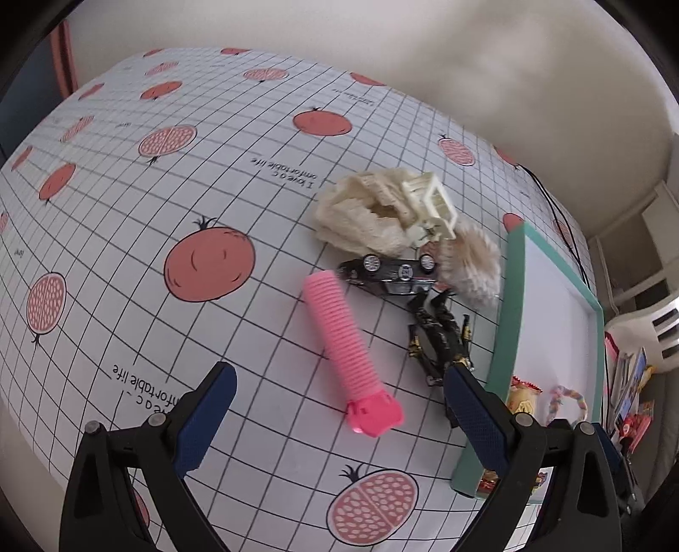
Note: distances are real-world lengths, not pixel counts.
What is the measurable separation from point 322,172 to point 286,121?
100mm

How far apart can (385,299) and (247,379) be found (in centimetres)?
11.5

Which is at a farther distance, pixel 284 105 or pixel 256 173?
pixel 284 105

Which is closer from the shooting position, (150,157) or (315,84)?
(150,157)

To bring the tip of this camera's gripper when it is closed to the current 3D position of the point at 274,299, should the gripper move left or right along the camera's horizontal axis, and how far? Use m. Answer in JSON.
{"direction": "left", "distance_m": 0.044}

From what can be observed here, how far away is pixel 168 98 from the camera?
0.783ft

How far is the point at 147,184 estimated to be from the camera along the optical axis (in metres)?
0.185

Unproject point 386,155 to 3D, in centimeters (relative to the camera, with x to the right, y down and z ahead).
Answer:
(5.5, -15.7, 26.7)

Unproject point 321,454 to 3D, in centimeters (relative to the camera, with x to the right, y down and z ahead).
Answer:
(-1.1, 10.6, 14.6)

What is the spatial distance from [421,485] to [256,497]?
0.119 m

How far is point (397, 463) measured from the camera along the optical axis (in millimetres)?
153

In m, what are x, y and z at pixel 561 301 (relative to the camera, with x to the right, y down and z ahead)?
(0.302, 0.013, 0.258)

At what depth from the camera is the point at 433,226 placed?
189 millimetres

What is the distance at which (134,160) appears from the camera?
191mm

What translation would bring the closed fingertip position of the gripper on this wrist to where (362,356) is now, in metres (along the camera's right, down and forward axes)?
(0.014, 0.003, 0.020)

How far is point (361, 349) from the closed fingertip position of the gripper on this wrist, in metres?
0.026

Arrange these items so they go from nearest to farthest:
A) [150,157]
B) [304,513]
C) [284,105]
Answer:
[304,513]
[150,157]
[284,105]

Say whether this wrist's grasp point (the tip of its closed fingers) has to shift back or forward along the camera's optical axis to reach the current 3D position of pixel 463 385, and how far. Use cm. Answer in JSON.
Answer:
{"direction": "back", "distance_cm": 4.1}

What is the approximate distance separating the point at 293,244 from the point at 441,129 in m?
0.332

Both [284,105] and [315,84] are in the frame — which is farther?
[315,84]

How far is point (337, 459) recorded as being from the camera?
0.147 meters

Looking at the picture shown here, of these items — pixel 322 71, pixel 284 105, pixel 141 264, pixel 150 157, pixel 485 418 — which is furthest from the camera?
pixel 322 71

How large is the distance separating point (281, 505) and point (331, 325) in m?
0.128

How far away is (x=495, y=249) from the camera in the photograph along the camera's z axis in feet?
0.716

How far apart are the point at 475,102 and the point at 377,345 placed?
0.509 meters

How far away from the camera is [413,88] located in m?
0.388

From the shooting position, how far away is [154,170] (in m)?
0.192
